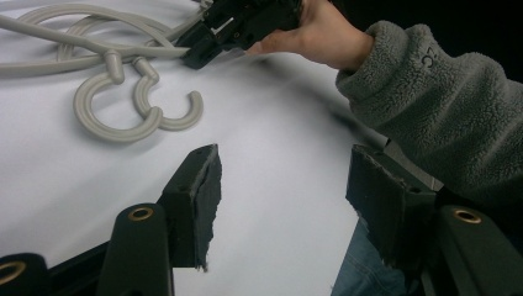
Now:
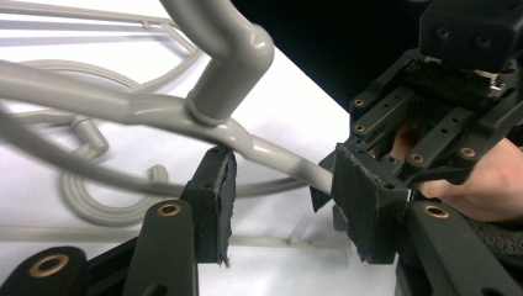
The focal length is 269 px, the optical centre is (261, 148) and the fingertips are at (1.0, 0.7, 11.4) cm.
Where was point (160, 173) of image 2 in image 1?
[198, 96]
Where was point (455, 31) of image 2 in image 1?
out of view
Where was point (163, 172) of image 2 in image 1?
[199, 95]
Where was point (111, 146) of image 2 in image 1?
[161, 76]
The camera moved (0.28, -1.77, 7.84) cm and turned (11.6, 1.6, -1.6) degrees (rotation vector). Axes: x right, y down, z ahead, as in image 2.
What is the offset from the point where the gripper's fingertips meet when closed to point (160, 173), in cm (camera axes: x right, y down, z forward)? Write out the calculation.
Match in image 1: (198, 96)
Lens distortion: small
With the camera's turn undone = (198, 96) rotated by (-11.6, -1.6, 1.6) degrees = (192, 149)
Disparity in x = 192 - 160 = 32 px
Pixels from centre = 192 - 261 = -69 px
Depth = (focal length * move right - pixels from centre * move ahead) / disparity = (269 * 0.28 - (-69) * 7.84) / 32 = (75.32 - (-540.96)) / 32 = 616.28 / 32 = 19.3 cm
Right of the camera = (x - centre x) * depth / focal length = (160 - 261) * 19.3 / 269 = -7.2 cm
Down from the camera = (y - centre y) * depth / focal length = (173 - 148) * 19.3 / 269 = 1.8 cm
Offset = (right, down, depth) - fingertips = (-7.2, 1.8, 19.3) - (1.0, 0.7, 11.4) = (-8.2, 1.1, 7.9) cm
Between the fingers? no
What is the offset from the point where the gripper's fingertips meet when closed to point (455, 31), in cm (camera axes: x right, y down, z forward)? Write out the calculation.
Match in image 1: out of view, so can't triangulate
Depth: about 14.1 cm
Right of the camera = (x - centre x) * depth / focal length = (455 - 261) * 14.1 / 269 = 10.2 cm
Down from the camera = (y - centre y) * depth / focal length = (31 - 148) * 14.1 / 269 = -6.1 cm
Offset = (right, down, depth) - fingertips = (10.2, -6.1, 14.1) - (1.0, 0.7, 11.4) = (9.2, -6.8, 2.7) cm
Between the fingers? no
